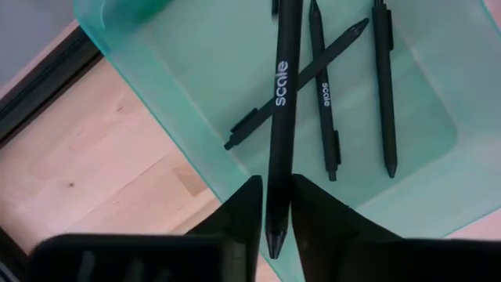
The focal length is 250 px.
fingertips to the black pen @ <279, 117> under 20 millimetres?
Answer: no
